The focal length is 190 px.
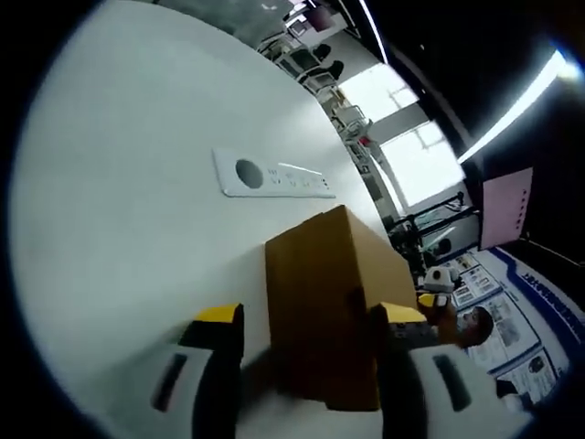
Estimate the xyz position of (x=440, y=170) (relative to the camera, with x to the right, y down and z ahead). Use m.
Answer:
(3.266, -1.249, 3.599)

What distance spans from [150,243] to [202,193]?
9.0 cm

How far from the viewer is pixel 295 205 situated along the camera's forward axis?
358 millimetres

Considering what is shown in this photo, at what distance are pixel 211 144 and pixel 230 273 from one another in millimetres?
183

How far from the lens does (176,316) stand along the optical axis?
0.127 meters

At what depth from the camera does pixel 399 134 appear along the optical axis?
152.39 inches

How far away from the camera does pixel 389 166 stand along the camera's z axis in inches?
160.50

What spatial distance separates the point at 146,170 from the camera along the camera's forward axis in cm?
14.7

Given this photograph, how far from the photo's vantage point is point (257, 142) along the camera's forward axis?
1.102ft

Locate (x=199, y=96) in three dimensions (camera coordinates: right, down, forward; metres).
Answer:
(-0.178, -0.219, 0.244)

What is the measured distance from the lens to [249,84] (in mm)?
409

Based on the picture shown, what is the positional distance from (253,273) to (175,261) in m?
0.095

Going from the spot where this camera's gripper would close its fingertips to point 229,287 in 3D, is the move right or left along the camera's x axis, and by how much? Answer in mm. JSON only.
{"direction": "left", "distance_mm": 74}

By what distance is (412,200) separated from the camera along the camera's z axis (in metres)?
4.002

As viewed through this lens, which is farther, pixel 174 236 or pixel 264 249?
pixel 264 249

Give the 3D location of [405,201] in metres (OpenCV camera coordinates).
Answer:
(2.436, -0.509, 4.095)

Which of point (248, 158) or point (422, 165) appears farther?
point (422, 165)

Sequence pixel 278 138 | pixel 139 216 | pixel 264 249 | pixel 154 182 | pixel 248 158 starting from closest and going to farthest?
pixel 139 216, pixel 154 182, pixel 264 249, pixel 248 158, pixel 278 138

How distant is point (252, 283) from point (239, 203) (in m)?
0.105

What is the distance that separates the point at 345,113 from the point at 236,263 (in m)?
3.755

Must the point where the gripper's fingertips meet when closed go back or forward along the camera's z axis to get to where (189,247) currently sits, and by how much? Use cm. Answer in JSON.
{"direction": "forward", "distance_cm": 4.2}

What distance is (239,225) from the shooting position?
231mm

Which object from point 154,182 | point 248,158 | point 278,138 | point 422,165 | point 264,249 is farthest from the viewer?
point 422,165

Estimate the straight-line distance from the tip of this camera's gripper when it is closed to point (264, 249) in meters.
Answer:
0.132

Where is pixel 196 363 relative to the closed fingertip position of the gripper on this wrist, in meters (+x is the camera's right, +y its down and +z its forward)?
(-0.036, 0.001, -0.077)

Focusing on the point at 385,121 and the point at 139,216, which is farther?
the point at 385,121

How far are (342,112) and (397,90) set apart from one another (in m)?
2.120
